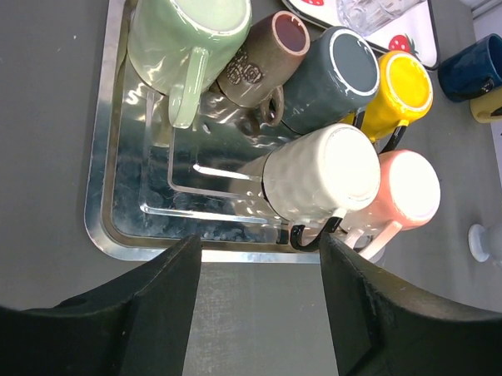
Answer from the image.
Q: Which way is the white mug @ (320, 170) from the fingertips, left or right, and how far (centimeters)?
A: It comes to 5.1 cm to the right.
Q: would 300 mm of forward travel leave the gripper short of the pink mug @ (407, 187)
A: no
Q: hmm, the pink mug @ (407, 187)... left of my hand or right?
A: right
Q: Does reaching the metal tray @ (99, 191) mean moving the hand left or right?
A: Left.
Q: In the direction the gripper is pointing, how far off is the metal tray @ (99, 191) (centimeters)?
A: 8.6 cm from the fingertips.
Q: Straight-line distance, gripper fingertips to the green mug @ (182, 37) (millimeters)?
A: About 171 mm straight-line.
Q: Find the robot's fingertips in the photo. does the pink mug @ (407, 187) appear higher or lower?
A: In the photo, the pink mug @ (407, 187) appears higher than the robot's fingertips.
